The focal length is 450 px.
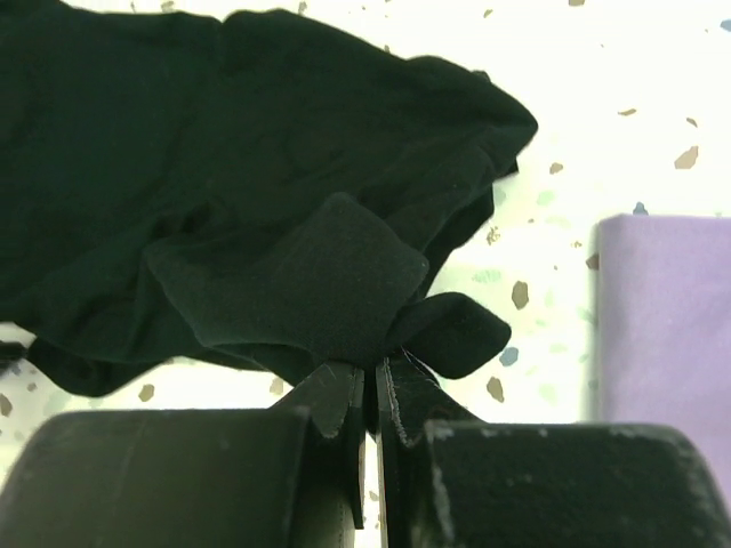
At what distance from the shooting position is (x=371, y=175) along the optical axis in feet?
1.063

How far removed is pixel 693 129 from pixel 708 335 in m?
0.148

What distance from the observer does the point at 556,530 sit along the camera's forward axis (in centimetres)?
2.9

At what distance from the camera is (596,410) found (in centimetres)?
31.8

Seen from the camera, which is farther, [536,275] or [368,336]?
[536,275]

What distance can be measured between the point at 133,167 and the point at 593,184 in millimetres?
356

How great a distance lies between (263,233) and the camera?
0.319 metres

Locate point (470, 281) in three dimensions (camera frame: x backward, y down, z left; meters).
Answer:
(-0.332, 0.000, -0.070)

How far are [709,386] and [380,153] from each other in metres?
0.269

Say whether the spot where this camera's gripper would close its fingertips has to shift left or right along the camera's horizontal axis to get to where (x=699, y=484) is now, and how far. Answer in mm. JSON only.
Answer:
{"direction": "right", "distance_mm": 25}

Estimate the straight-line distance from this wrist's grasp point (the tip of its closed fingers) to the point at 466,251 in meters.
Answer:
0.200

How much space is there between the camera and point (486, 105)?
1.022ft

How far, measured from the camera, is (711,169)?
317mm

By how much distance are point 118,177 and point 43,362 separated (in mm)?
157

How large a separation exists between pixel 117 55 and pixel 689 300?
46.9cm

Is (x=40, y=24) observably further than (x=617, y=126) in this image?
Yes

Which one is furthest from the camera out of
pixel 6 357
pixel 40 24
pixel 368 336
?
pixel 40 24

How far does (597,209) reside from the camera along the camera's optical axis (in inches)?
12.76

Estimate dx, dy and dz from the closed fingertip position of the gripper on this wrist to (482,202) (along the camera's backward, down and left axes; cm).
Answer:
(-16.6, -7.3, -7.7)

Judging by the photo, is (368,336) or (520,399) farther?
(520,399)

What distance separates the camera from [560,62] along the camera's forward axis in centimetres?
33.2

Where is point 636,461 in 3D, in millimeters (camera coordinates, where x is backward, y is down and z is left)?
(-32, 13, -19)

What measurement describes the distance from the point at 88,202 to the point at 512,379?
0.357m

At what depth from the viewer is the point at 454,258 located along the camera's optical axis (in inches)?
13.14

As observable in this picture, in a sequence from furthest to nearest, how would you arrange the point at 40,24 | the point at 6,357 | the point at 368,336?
the point at 40,24, the point at 6,357, the point at 368,336

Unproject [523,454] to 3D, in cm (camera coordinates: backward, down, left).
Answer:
(-3.2, 1.2, -1.1)

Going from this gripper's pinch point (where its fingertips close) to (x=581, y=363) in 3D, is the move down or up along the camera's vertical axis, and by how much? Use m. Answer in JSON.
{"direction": "down", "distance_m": 0.041}
